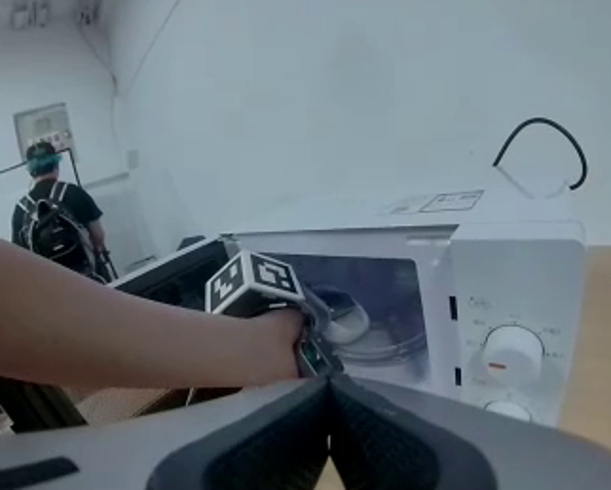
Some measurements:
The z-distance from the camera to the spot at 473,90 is 52.9 cm.
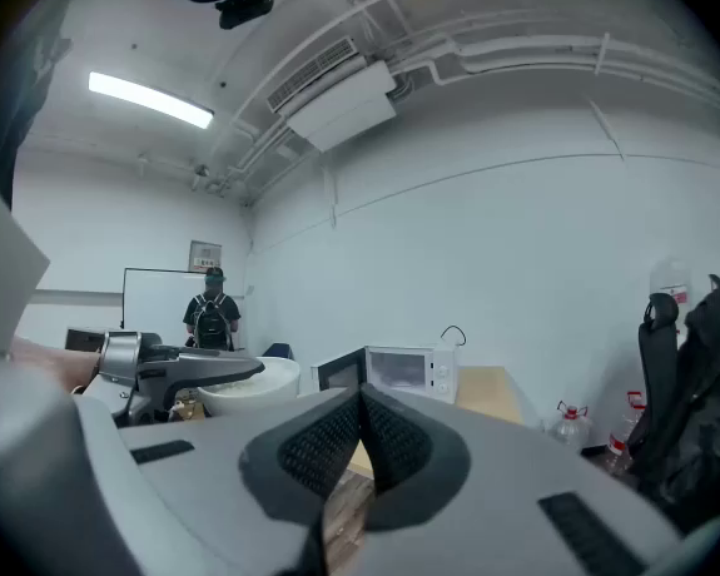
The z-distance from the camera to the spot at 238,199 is 244.7 cm.
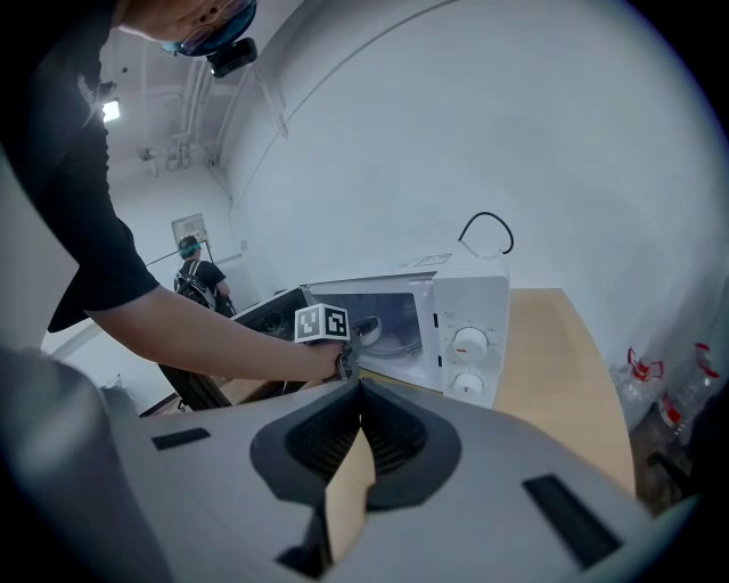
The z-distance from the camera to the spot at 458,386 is 19.3 cm.
